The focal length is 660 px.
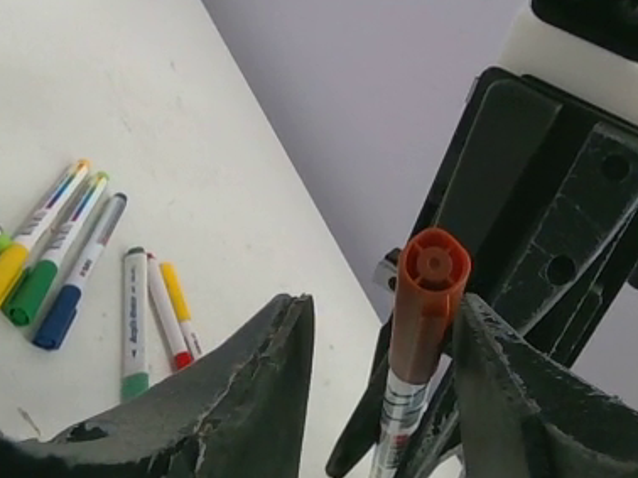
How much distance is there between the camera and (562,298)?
19.9 centimetres

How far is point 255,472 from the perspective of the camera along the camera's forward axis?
89 mm

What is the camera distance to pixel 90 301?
0.38 m

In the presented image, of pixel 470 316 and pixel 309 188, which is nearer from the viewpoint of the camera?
pixel 470 316

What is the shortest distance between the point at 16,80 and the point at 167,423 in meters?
0.41

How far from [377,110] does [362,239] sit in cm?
15.4

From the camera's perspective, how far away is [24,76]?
0.44m

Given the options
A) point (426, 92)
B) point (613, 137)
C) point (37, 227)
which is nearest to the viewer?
point (613, 137)

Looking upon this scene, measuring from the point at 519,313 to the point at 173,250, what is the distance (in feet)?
1.09

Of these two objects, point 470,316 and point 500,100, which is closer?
point 470,316

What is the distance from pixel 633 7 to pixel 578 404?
13.0cm

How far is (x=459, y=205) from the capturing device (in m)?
0.19

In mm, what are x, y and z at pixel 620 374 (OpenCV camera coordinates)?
(329, 148, 696)

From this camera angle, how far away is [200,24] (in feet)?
2.52

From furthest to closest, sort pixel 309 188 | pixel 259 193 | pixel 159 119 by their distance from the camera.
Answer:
pixel 309 188 → pixel 259 193 → pixel 159 119

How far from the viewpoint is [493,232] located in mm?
190

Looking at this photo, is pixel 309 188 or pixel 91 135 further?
pixel 309 188

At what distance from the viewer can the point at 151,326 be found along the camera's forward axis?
0.41m

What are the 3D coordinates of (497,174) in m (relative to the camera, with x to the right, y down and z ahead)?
(0.052, -0.019, 0.189)

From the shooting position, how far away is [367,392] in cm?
17.8

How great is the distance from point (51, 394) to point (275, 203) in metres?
0.38

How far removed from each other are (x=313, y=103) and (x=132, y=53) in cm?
27.3

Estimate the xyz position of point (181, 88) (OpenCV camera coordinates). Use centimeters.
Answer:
(-12.7, -14.1, 63.0)
